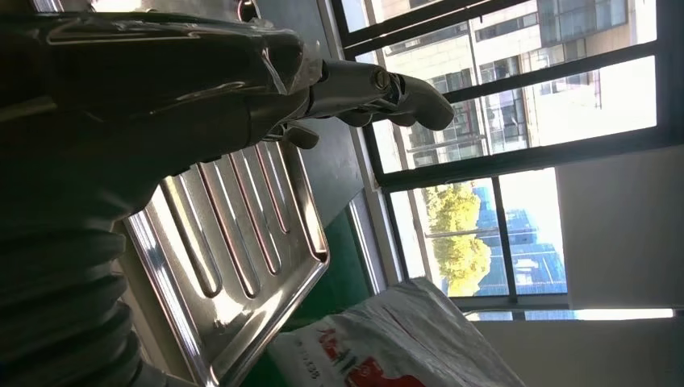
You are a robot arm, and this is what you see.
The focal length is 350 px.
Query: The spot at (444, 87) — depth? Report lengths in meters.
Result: 2.54
